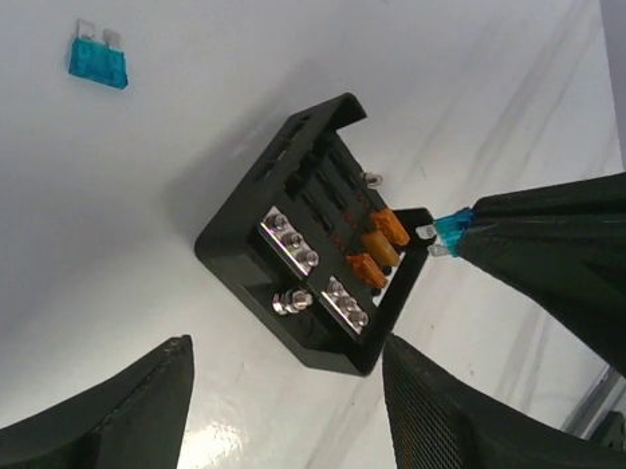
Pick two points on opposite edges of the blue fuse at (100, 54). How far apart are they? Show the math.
Actual size: about 1.7 cm
Edges: (73, 46), (124, 61)
Apparent size = sqrt((124 - 73)^2 + (61 - 46)^2) = 53 px
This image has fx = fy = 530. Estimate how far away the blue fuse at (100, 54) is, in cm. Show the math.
Depth = focal length * actual size / apparent size = 530 * 1.7 / 53 = 17.0 cm
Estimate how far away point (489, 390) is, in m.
0.35
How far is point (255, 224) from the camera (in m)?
0.18
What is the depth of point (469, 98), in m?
0.34
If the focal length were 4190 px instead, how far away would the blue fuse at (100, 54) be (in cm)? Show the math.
Depth = focal length * actual size / apparent size = 4190 * 1.7 / 53 = 134.4 cm
